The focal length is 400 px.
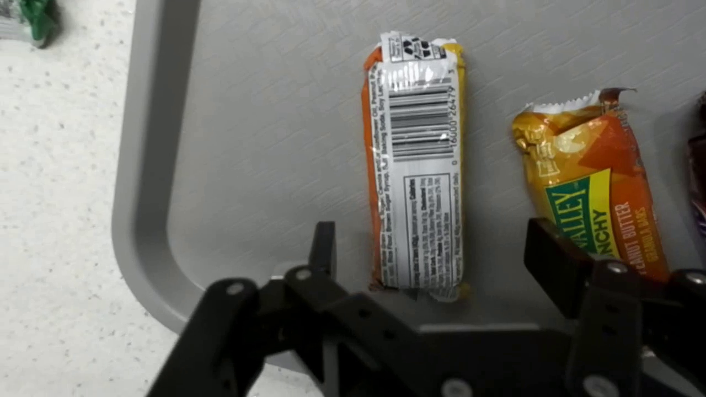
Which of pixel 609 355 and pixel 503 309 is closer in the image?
pixel 609 355

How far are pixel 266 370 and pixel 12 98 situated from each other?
0.633 feet

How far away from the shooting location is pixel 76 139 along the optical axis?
204 millimetres

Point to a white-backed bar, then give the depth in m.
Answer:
(416, 176), 0.165 m

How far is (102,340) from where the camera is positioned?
0.759ft

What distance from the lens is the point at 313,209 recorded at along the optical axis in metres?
0.20

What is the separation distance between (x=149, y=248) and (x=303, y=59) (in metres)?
0.12

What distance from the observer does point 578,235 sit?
16.9 cm

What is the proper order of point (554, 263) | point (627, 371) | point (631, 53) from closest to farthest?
point (627, 371) → point (554, 263) → point (631, 53)

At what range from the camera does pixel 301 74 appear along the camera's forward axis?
0.19m

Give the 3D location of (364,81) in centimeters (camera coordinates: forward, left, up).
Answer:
(18.5, -0.3, 5.1)

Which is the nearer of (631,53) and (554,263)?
(554,263)

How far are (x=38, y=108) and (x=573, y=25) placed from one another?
25.6cm

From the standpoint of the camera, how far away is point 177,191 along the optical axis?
204 millimetres

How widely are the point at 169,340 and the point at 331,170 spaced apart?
0.14m

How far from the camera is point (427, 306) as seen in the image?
208mm

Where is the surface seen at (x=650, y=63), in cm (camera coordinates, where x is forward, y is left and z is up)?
(17.4, -12.7, 5.7)

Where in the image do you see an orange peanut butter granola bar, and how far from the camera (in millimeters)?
(595, 188), 162 millimeters

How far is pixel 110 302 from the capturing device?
0.23 meters
